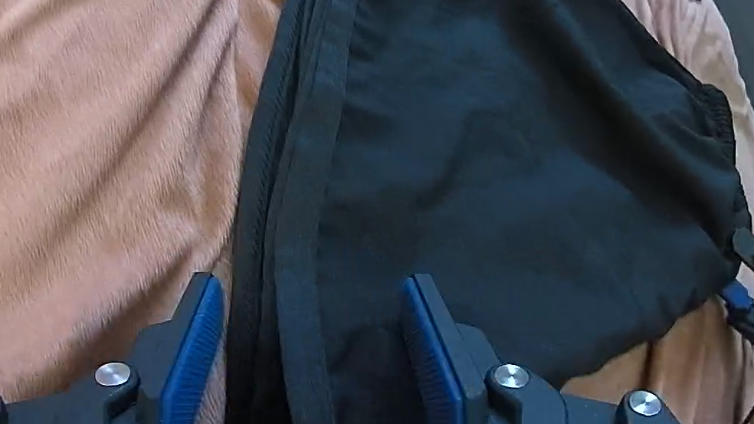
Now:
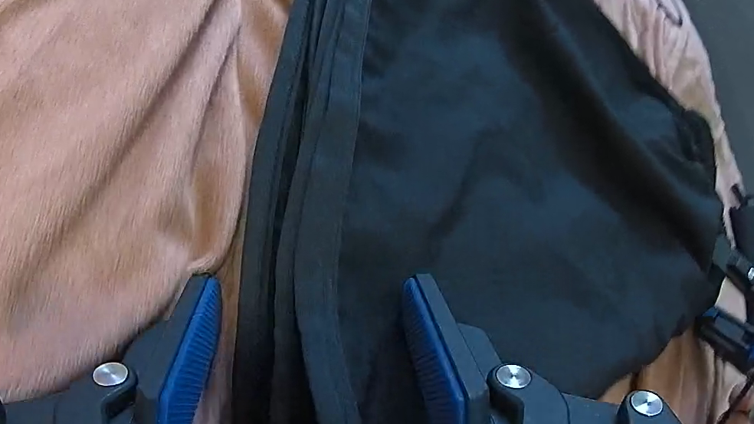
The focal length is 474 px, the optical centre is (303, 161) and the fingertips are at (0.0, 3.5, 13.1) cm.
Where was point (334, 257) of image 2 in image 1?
[314, 228]
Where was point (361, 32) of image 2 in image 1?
[347, 21]
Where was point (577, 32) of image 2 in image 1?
[578, 12]
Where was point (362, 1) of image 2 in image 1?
out of view
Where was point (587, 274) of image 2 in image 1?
[590, 250]
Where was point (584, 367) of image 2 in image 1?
[587, 342]
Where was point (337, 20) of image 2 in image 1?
[324, 12]
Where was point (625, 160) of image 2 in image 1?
[633, 137]
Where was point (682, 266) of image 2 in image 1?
[693, 239]
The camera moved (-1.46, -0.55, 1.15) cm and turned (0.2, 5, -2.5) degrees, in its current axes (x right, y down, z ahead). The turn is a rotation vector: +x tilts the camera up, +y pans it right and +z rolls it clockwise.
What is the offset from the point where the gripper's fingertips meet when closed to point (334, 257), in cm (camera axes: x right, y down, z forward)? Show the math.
Match in image 1: (314, 228)
Lens distortion: small
Corrected for the turn = (314, 228) rotated by (-0.2, -5, 2.5) degrees = (270, 229)
Shift in x = 270 - 334 = -64 px
Pixels from centre = 270 - 303 = -33 px
Depth = (focal length × move right - pixels from centre × move ahead) / shift = (474 × (-1.46) - (-33) × 1.15) / (-64) = (-692.04 - (-37.95)) / (-64) = -654.09 / (-64) = 10.2 cm
Right of the camera = (x - centre x) × depth / focal length = (334 - 303) × 10.2 / 474 = 0.7 cm
Down from the camera = (y - centre y) × depth / focal length = (257 - 161) × 10.2 / 474 = 2.1 cm
Offset = (right, down, depth) - fingertips = (0.7, 2.1, 10.2) - (0.0, 3.5, 13.1) = (0.7, -1.4, -2.9) cm
Would closing now pinch that exact spot? no
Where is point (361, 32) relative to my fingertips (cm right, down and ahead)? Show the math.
Match in image 1: (347, 21)
Lens distortion: small
Corrected for the turn = (347, 21) rotated by (-0.2, -5, 2.5) degrees = (311, 25)
Shift in x = 311 - 361 = -50 px
Pixels from centre = 311 - 303 = 8 px
Depth = (focal length × move right - pixels from centre × move ahead) / shift = (474 × (-1.46) - 8 × 1.15) / (-50) = (-692.04 - 9.2) / (-50) = -701.24 / (-50) = 14.0 cm
Right of the camera = (x - centre x) × depth / focal length = (361 - 303) × 14.0 / 474 = 1.7 cm
Down from the camera = (y - centre y) × depth / focal length = (32 - 161) × 14.0 / 474 = -3.8 cm
Offset = (right, down, depth) - fingertips = (1.7, -3.8, 14.0) - (0.0, 3.5, 13.1) = (1.7, -7.3, 0.9) cm
Would closing now pinch that exact spot? no
